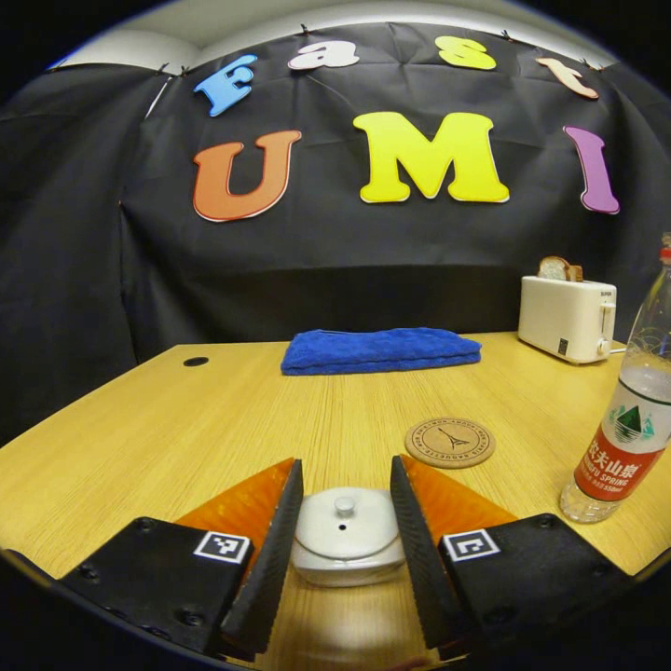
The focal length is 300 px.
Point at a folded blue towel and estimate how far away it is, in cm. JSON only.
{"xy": [379, 349], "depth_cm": 47.0}
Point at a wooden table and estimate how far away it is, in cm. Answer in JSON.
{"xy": [167, 429], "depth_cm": 28.9}
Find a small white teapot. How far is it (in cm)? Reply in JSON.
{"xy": [349, 539], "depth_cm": 7.9}
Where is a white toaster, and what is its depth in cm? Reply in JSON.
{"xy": [567, 317], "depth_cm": 39.0}
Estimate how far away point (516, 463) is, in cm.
20.9
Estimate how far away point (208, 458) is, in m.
0.242
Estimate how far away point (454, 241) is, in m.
0.557
